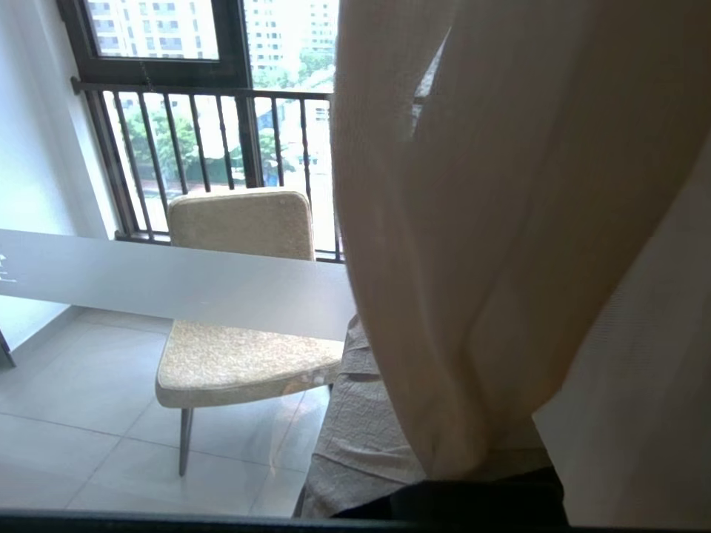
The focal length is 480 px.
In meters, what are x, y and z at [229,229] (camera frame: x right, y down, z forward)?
(-0.450, -0.129, 1.743)

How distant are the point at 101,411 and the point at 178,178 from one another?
104.4 cm

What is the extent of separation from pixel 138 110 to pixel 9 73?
0.469m

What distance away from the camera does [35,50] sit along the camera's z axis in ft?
6.522

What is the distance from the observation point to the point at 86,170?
2.212 metres

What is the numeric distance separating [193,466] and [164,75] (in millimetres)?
1564

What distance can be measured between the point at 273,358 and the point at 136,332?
105.8 centimetres

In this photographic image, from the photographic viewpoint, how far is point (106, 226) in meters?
2.336

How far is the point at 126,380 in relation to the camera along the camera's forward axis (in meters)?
1.999

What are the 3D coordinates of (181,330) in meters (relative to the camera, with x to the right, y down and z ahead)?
(-0.587, 0.220, 1.630)

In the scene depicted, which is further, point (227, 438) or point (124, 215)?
point (124, 215)

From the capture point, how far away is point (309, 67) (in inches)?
74.12

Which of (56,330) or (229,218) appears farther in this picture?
(56,330)

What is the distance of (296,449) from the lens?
1.672 m

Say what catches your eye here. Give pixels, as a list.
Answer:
- curtains [526,243]

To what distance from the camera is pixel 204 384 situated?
4.655 feet

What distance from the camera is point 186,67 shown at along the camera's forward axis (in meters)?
1.996

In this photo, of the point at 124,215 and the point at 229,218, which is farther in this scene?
the point at 124,215
